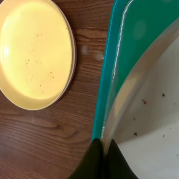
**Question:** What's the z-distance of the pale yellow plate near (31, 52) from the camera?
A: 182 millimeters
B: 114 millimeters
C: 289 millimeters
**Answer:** C

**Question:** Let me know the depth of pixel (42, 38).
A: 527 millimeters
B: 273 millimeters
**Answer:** B

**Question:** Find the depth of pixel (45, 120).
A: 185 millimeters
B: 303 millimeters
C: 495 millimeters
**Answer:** B

